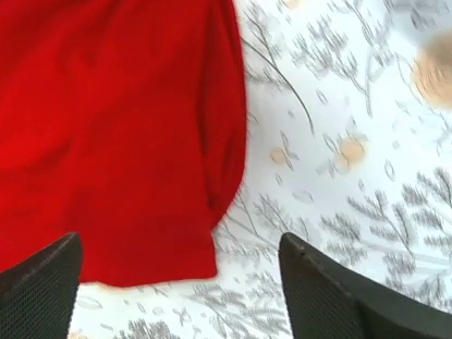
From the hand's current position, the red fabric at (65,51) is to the left.
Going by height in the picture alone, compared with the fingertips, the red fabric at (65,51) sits higher.
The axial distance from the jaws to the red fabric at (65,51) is 13.4 cm.
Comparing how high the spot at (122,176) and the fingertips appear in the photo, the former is higher.
